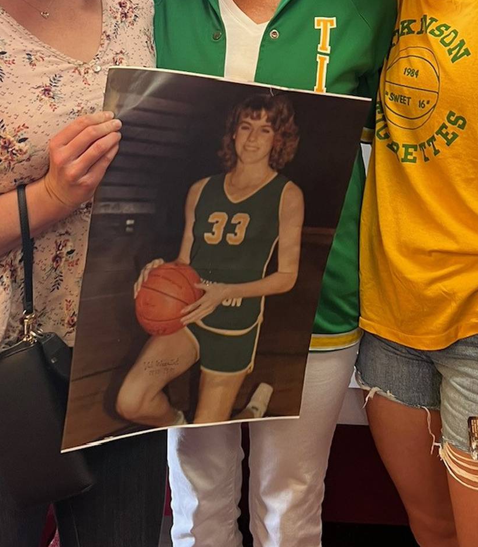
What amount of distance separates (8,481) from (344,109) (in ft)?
2.05

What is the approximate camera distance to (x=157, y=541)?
1190mm

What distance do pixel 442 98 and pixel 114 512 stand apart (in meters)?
0.74

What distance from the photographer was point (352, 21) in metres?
1.10

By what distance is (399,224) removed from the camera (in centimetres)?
110

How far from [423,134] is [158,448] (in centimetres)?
60

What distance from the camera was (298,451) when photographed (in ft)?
4.15

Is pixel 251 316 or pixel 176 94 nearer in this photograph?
pixel 176 94

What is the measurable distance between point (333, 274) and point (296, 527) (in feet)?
1.44

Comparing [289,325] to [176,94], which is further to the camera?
[289,325]

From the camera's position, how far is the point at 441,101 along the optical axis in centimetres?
102

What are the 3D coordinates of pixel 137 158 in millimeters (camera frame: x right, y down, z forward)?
(-121, -137, 909)

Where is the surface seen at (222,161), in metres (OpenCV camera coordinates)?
(-0.02, -0.14, 0.95)

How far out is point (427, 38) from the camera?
104 centimetres

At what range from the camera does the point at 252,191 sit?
985mm

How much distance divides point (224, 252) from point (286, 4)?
39 centimetres

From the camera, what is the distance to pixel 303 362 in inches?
45.2

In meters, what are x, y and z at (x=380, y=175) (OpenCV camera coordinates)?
(0.21, -0.14, 1.13)

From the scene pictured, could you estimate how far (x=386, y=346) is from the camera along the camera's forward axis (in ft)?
3.84

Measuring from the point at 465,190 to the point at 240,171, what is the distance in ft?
1.03
